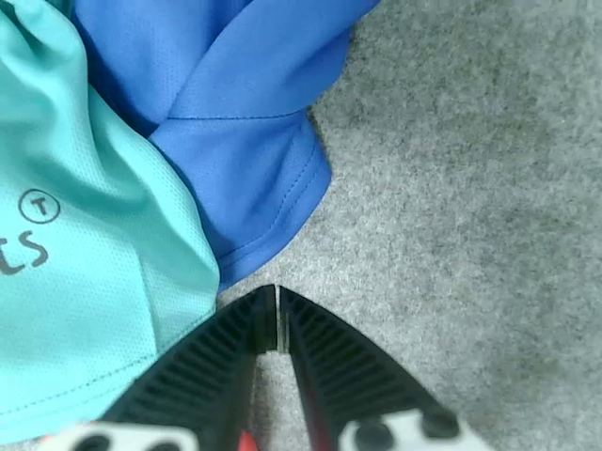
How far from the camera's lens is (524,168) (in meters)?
0.197

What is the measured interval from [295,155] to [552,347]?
0.560ft

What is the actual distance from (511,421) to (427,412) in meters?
0.200

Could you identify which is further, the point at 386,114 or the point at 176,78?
the point at 386,114

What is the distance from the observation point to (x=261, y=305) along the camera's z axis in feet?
0.400

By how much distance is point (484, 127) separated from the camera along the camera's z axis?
0.624 ft

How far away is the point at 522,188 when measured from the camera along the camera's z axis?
0.654 feet

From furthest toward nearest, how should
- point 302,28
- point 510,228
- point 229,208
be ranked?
point 510,228 > point 229,208 > point 302,28

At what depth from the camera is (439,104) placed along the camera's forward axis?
18.7cm

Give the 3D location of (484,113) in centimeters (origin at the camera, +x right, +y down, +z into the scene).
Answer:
(8.2, -5.0, 18.8)

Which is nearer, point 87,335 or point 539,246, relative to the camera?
point 87,335

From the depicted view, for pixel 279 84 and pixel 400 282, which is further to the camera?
pixel 400 282

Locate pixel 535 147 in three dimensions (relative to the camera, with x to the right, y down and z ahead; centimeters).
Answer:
(10.7, -3.6, 19.4)

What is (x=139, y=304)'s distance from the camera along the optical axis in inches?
6.02

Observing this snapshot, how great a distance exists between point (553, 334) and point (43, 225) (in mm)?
239

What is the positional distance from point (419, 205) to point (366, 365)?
0.403 feet

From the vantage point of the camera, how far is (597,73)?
183 millimetres

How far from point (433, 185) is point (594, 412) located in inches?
6.56

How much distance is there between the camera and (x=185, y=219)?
165mm

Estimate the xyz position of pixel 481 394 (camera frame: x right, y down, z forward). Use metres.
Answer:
(0.099, 0.092, 0.234)

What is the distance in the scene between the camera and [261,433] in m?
0.242

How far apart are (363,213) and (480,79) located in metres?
0.077

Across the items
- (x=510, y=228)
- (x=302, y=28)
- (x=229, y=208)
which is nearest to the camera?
(x=302, y=28)
